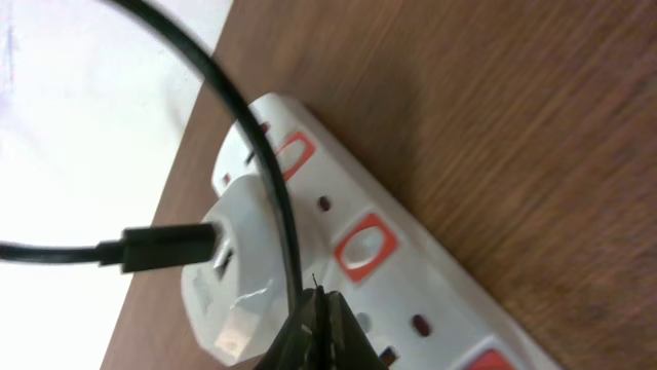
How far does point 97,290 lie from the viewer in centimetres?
36.4

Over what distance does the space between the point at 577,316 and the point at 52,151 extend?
32.8 cm

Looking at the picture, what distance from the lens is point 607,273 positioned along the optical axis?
0.092 metres

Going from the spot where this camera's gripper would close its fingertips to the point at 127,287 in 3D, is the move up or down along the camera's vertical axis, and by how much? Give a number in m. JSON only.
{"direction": "down", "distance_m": 0.085}

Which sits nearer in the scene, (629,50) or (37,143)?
(629,50)

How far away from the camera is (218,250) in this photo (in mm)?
114

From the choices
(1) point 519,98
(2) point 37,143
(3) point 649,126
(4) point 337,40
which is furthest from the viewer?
(2) point 37,143

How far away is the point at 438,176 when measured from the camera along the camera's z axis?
0.128 meters

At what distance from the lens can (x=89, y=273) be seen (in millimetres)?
344

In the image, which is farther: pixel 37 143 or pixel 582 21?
pixel 37 143

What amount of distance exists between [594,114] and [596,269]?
45 mm

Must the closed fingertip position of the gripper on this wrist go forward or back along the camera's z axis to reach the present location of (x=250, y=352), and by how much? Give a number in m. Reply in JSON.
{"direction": "forward", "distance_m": 0.024}

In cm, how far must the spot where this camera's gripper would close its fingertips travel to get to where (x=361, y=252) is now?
2.8

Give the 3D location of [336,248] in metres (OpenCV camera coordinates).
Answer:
(0.004, 0.023, 0.123)

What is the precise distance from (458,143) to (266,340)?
0.100 metres

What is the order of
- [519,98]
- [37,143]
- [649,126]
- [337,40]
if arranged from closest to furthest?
[649,126]
[519,98]
[337,40]
[37,143]

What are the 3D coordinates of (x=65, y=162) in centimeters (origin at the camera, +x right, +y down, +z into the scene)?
(-20.6, -1.7, 26.2)

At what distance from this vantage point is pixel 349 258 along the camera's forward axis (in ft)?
0.391

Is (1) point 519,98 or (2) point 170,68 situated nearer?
(1) point 519,98

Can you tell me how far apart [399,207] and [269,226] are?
0.171 feet

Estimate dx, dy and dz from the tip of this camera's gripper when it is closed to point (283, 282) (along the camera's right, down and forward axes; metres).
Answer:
(-0.013, -0.004, 0.012)

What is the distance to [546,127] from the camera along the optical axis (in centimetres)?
10.5

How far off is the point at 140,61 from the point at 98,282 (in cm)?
25.2

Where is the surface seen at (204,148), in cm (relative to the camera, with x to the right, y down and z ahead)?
(-9.8, -2.9, 27.2)

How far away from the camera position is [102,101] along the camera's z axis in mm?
248

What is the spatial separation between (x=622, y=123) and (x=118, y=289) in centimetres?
45.3

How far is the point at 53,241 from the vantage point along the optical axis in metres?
0.299
